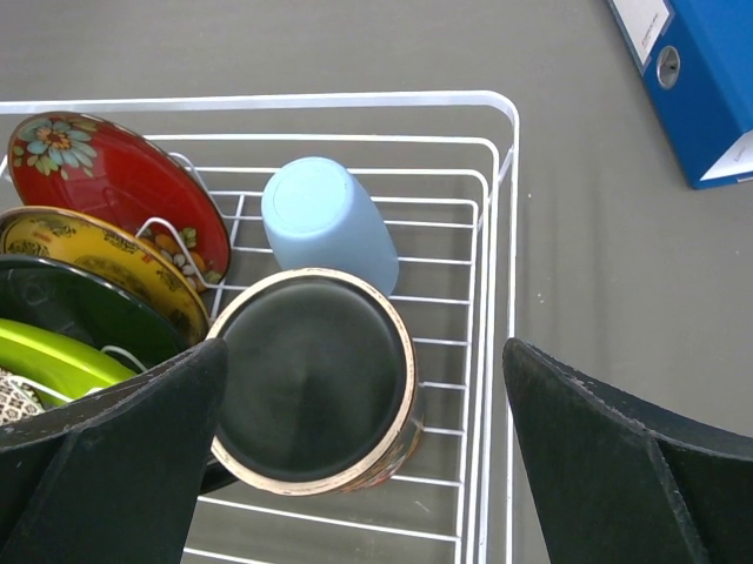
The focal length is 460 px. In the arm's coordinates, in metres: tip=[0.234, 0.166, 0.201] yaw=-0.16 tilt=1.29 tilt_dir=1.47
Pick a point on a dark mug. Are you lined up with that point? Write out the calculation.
Dark mug: at (312, 376)
Where the gripper would land if it went straight down: (387, 379)
Offset right in the image ≈ -0.033 m
Offset up in the image ≈ 0.002 m
Image right, in the arm's axes = (cos(yaw), sin(yaw)) = (cos(-0.16), sin(-0.16)) = (0.987, -0.159)
Image up, in the arm's axes = (-sin(yaw), cos(yaw)) = (0.159, 0.987)
Move = offset right × image right + offset up × image up = -0.033 × (0.987, -0.159) + 0.002 × (0.159, 0.987) = (-0.032, 0.007) m
Goal = tip + move = (0.234, 0.166) + (-0.032, 0.007) = (0.202, 0.173) m
Length of the move = √((-0.032)² + 0.007²) = 0.033 m
Lined up (within 0.02 m)? 0.033 ≥ 0.02, so no
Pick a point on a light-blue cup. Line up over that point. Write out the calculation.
Light-blue cup: at (327, 223)
Where the gripper would land if it went straight down: (387, 379)
Offset right in the image ≈ -0.030 m
Offset up in the image ≈ 0.080 m
Image right, in the arm's axes = (cos(yaw), sin(yaw)) = (cos(-0.16), sin(-0.16)) = (0.987, -0.159)
Image up, in the arm's axes = (-sin(yaw), cos(yaw)) = (0.159, 0.987)
Move = offset right × image right + offset up × image up = -0.030 × (0.987, -0.159) + 0.080 × (0.159, 0.987) = (-0.017, 0.084) m
Goal = tip + move = (0.234, 0.166) + (-0.017, 0.084) = (0.217, 0.250) m
Length of the move = √((-0.017)² + 0.084²) = 0.086 m
Lined up before moving (within 0.02 m)? 0.086 ≥ 0.02, so no
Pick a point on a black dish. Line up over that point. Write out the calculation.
Black dish: at (71, 317)
Where the gripper would land if it went straight down: (387, 379)
Offset right in the image ≈ -0.191 m
Offset up in the image ≈ 0.048 m
Image right, in the arm's axes = (cos(yaw), sin(yaw)) = (cos(-0.16), sin(-0.16)) = (0.987, -0.159)
Image up, in the arm's axes = (-sin(yaw), cos(yaw)) = (0.159, 0.987)
Move = offset right × image right + offset up × image up = -0.191 × (0.987, -0.159) + 0.048 × (0.159, 0.987) = (-0.181, 0.078) m
Goal = tip + move = (0.234, 0.166) + (-0.181, 0.078) = (0.053, 0.244) m
Length of the move = √((-0.181)² + 0.078²) = 0.197 m
Lined up before moving (within 0.02 m)? 0.197 ≥ 0.02, so no
